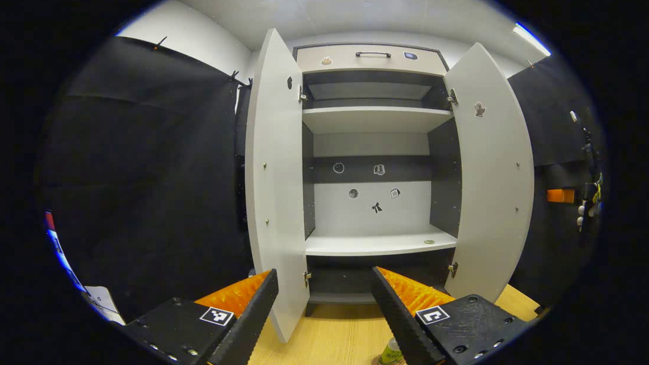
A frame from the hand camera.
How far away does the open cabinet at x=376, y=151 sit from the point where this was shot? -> about 73.7 cm
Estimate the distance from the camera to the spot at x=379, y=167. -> about 73.5 cm
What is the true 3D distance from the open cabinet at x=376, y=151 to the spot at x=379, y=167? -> about 7.8 cm
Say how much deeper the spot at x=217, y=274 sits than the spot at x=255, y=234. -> about 58.0 cm
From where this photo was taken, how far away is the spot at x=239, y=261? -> about 102.0 cm
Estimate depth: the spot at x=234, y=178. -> about 106.5 cm
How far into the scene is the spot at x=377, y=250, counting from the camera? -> about 47.9 cm
